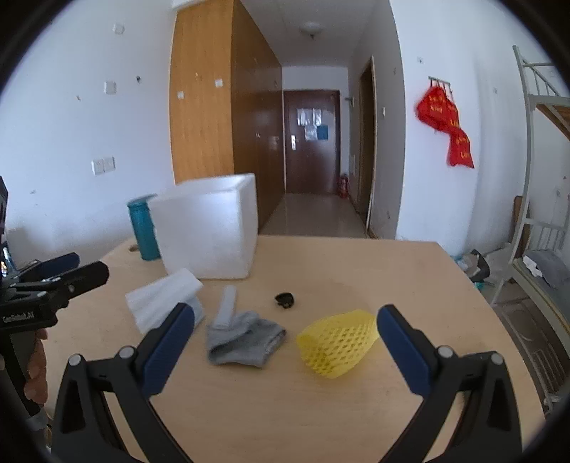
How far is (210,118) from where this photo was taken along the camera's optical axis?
1.424m

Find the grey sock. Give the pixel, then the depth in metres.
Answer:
(246, 339), 0.247 metres

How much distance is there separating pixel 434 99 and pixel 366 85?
158.0cm

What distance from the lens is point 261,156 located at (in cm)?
232.8

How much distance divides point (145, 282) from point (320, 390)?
1.237ft

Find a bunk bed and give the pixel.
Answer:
(545,221)

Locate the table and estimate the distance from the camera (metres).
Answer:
(356,270), 0.400 metres

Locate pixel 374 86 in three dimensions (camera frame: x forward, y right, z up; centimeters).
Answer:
(170.1, 91.8, 161.4)

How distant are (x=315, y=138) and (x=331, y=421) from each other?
4048 millimetres

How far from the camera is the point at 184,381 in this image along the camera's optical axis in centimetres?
19.3

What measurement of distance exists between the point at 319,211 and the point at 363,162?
94.9 cm

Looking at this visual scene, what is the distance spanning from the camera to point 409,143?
1217 mm

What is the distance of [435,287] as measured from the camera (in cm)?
33.0

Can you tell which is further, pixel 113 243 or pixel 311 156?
pixel 311 156

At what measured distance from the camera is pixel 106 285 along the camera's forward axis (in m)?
0.352

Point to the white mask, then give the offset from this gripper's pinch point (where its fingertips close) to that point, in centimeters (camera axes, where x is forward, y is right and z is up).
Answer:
[160, 299], offset (13.5, -17.7, -4.4)

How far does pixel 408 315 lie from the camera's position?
0.280 metres

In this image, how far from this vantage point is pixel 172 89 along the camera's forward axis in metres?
1.322

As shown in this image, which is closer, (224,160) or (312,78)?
(224,160)

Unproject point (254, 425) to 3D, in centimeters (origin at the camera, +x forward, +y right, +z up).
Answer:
(15.4, -3.0, -17.6)

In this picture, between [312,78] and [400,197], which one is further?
[312,78]
